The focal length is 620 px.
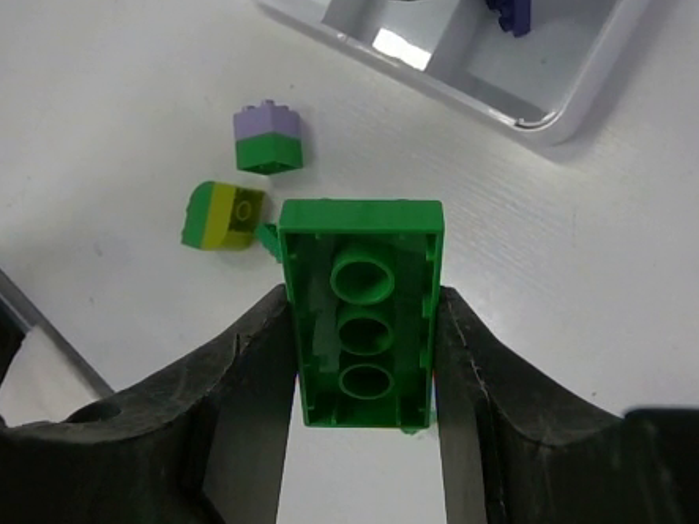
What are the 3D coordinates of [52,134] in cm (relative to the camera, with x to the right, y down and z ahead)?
(-26.4, -11.4, 56.0)

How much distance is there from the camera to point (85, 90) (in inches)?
21.17

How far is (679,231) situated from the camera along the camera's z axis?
0.304 meters

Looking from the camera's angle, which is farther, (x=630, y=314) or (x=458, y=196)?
(x=458, y=196)

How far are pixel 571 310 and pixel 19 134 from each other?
51.6cm

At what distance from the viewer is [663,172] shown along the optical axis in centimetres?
30.7

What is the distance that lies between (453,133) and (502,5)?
0.254 ft

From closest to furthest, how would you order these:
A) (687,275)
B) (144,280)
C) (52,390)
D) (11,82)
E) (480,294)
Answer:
1. (687,275)
2. (480,294)
3. (144,280)
4. (52,390)
5. (11,82)

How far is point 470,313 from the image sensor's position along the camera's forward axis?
120 millimetres

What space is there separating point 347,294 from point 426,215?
0.024 m

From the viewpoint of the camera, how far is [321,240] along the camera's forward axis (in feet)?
0.409

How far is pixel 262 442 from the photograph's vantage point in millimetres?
108

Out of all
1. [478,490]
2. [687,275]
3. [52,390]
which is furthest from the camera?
[52,390]

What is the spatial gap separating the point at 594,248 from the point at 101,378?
1.318 feet

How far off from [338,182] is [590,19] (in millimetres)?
181

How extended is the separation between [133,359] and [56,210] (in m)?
0.158

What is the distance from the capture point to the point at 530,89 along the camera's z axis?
33.7cm

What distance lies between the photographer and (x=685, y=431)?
0.107 ft

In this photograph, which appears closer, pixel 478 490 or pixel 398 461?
pixel 478 490

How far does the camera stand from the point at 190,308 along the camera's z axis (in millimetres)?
474

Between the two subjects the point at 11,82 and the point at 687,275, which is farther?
the point at 11,82

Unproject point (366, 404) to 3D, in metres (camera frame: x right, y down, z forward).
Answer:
(0.005, 0.035, 0.157)

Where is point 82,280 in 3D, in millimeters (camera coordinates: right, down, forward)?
(-224, 15, 536)
